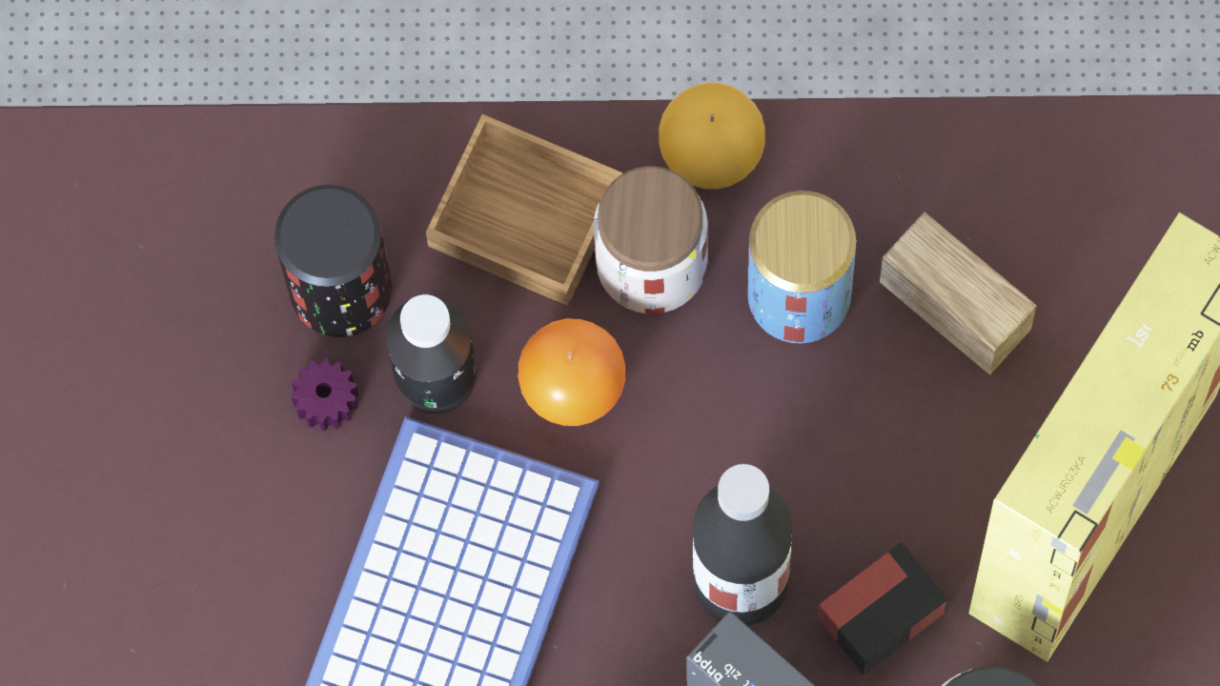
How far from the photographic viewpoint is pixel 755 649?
2999 mm

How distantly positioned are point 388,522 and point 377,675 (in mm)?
99

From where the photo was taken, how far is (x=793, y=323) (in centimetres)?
316.6

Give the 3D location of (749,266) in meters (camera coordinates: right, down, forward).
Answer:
(0.087, -0.048, 3.139)

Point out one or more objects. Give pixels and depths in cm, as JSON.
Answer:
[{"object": "block", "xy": [957, 292], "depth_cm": 316.0}, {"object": "box", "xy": [1105, 445], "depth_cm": 288.9}]

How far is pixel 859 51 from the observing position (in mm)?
4235

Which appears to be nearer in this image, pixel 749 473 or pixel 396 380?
pixel 749 473

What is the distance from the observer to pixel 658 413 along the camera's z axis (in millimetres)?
3202

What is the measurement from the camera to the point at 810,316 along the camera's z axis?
10.340 ft

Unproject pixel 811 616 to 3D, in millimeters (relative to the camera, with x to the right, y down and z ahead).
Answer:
(127, 172, 3164)

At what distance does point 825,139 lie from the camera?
10.664ft

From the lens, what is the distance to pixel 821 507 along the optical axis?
125.32 inches

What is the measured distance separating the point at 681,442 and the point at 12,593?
0.433 meters

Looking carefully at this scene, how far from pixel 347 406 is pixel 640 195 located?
23.2cm

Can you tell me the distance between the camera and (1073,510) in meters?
2.879

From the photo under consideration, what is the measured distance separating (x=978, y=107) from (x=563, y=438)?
13.65 inches

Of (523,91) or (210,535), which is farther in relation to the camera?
(523,91)
